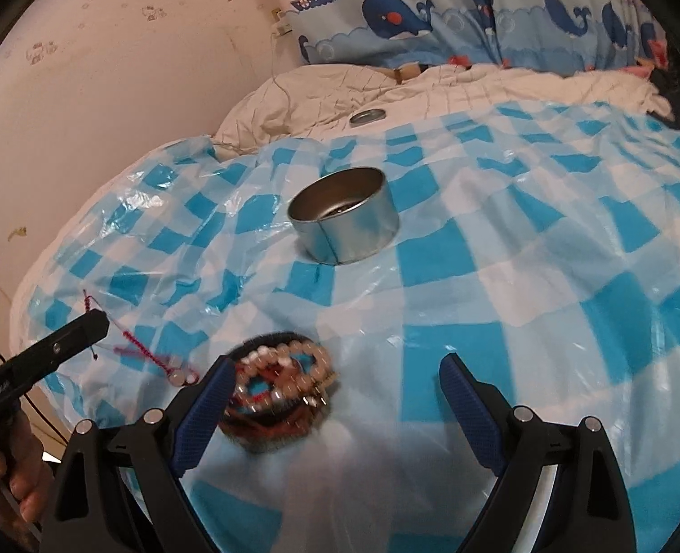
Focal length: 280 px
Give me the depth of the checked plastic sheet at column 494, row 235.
7.3 inches.
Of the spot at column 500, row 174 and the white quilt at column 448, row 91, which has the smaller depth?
The spot at column 500, row 174.
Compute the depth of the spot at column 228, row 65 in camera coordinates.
36.6 inches.
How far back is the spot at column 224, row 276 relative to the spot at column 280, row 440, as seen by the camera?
6.9 inches.
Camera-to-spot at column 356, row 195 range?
11.4 inches.
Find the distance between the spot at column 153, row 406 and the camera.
6.8 inches.
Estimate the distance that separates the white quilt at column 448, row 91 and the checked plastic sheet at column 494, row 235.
26.5 inches.
